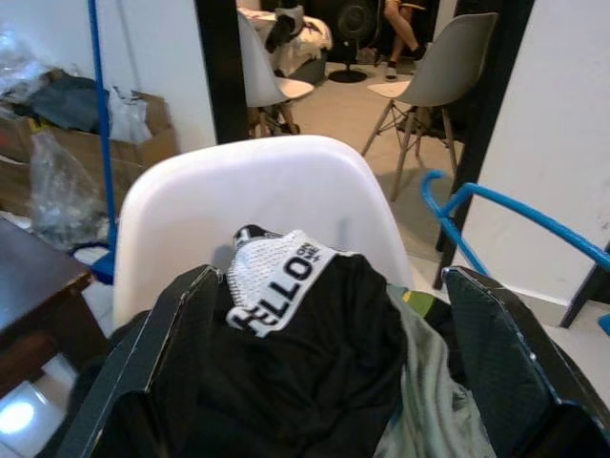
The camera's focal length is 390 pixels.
Determine the distance from the white waistband at (280, 277) to the spot at pixel (250, 151). Answer in inches. No need to be exact. Use a full sentence. -> The Euclidean distance from the white waistband at (280, 277) to the spot at pixel (250, 151) measures 6 in.
Which is closer to the camera if you compare the white waistband at (280, 277) and the spot at pixel (250, 151)? Use a full sentence. -> Out of the white waistband at (280, 277) and the spot at pixel (250, 151), closest to the camera is the white waistband at (280, 277).
Depth comparison between the spot at pixel (482, 385) and the spot at pixel (277, 156): which is farther? Use a full sentence. -> Of the two, the spot at pixel (482, 385) and the spot at pixel (277, 156), the farther is the spot at pixel (277, 156).
Now find how far the spot at pixel (496, 172) is from the spot at pixel (520, 96). Answer in inches. No need to be exact. Use a full sentence. -> The distance separating the spot at pixel (520, 96) and the spot at pixel (496, 172) is roughly 7 in.
Relative to the camera, is the spot at pixel (496, 172) nearer than the spot at pixel (336, 156)? True or false? -> false
